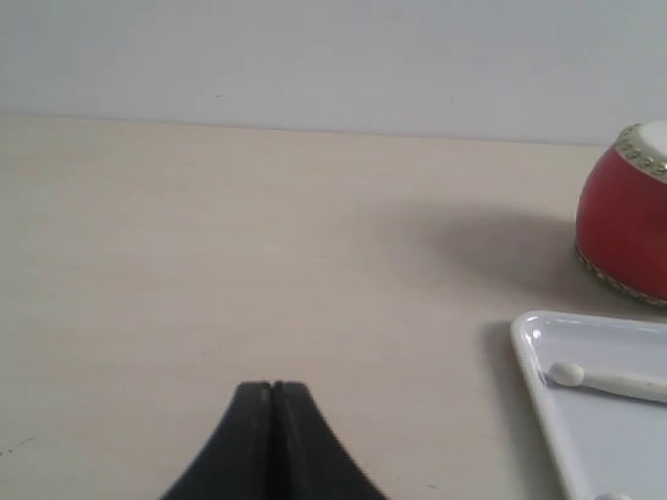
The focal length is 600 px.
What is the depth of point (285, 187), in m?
0.563
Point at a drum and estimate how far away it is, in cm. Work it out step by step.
Pixel: (622, 213)
Opposite edges: (621, 133), (621, 289)
Size in the image = 289 - 133 = 156 px
True size ≈ 11.5 cm
Distance from the camera = focal length * true size / size in the image = 600 * 11.5 / 156 = 44.2 cm
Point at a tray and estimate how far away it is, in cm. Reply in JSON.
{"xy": [608, 440], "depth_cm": 34.2}
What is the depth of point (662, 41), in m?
0.623
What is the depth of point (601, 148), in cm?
68.5
